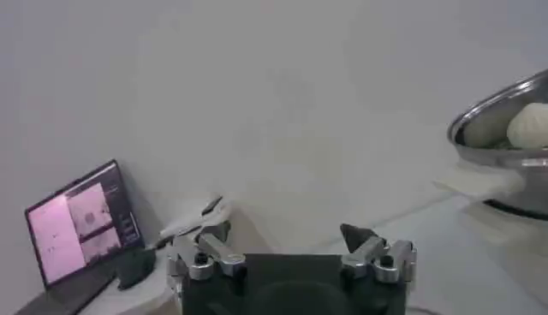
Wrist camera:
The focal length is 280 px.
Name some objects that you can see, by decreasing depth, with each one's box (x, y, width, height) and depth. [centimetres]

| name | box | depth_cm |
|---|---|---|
| black laptop | [16, 160, 127, 155] | 78.5 |
| metal pan | [447, 70, 101, 150] | 41.4 |
| white round food item | [507, 103, 41, 46] | 37.2 |

